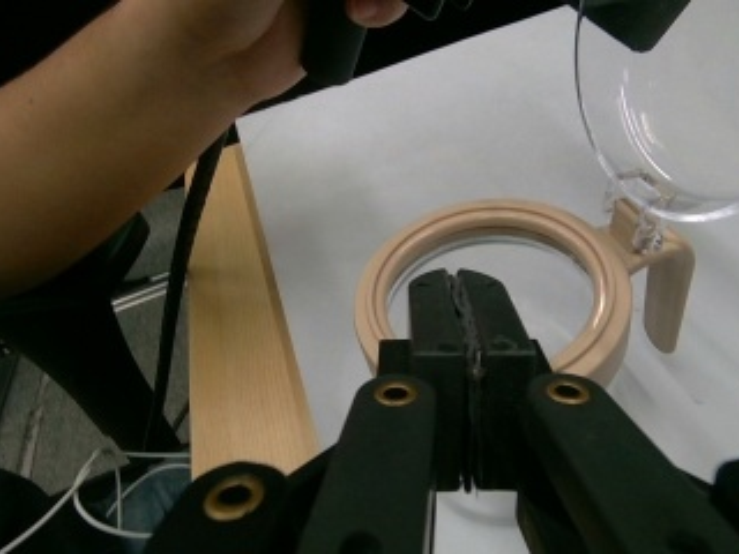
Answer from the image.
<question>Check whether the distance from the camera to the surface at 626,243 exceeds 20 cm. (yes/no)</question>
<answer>no</answer>
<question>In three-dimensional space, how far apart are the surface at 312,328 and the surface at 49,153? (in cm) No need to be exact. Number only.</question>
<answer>15</answer>
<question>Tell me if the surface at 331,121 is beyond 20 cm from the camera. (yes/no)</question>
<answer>yes</answer>
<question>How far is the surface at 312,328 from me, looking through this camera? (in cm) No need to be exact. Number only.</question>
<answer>27</answer>
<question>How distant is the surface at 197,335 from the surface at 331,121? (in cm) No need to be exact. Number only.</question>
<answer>21</answer>
